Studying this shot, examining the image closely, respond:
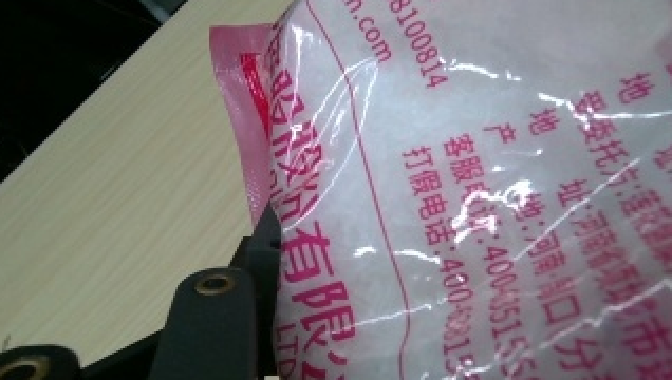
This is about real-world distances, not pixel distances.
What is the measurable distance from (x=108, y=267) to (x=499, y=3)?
267 mm

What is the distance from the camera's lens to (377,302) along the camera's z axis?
76mm

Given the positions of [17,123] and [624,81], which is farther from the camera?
[17,123]

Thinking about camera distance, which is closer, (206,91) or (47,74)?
(206,91)

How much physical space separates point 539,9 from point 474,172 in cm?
3.2

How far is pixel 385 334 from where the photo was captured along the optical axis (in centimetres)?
7.2

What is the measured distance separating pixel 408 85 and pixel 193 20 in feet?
1.24

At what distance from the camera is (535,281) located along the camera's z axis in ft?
0.22

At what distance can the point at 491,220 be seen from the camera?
77 mm

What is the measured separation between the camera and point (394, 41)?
8.9cm

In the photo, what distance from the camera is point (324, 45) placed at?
94 millimetres

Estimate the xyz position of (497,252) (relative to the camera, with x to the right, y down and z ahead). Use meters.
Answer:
(0.027, 0.010, 0.074)

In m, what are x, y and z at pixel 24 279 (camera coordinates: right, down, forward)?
(-0.210, 0.061, 0.321)

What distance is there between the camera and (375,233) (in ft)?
0.27

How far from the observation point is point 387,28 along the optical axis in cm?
8.9

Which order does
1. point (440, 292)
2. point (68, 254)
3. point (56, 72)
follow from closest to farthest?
point (440, 292) < point (68, 254) < point (56, 72)

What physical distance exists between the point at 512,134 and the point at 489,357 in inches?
1.56

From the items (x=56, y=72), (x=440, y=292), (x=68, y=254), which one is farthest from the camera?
(x=56, y=72)

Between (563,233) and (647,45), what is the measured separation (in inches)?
1.43

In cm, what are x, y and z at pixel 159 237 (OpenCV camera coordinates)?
(-10.1, 2.8, 26.9)

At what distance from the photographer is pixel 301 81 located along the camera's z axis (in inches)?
3.76

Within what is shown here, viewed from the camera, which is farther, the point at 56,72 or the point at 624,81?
the point at 56,72

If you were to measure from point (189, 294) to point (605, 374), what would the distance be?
0.198ft
